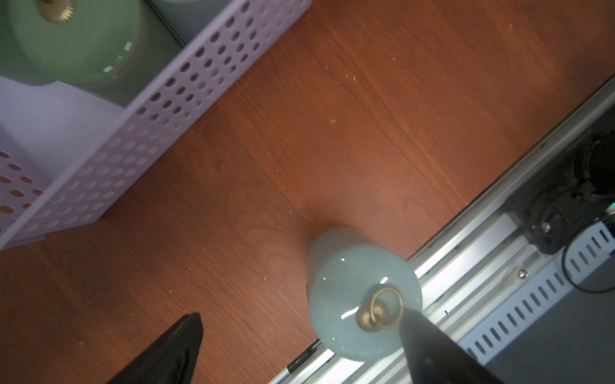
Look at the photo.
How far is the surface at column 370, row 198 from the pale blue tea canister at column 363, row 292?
112 millimetres
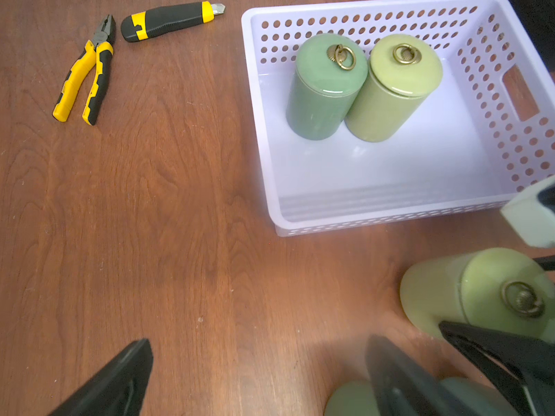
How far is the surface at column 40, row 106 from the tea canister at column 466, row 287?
525 millimetres
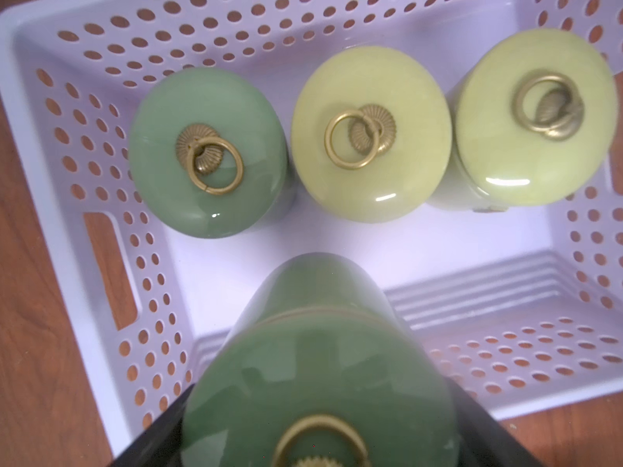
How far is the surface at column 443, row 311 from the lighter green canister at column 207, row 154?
211 millimetres
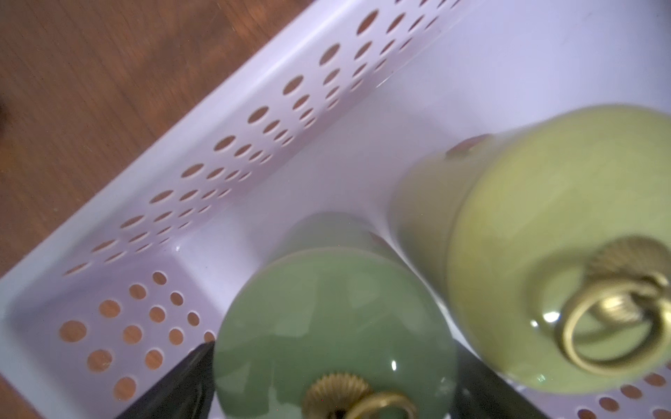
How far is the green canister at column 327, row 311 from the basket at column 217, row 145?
65 millimetres
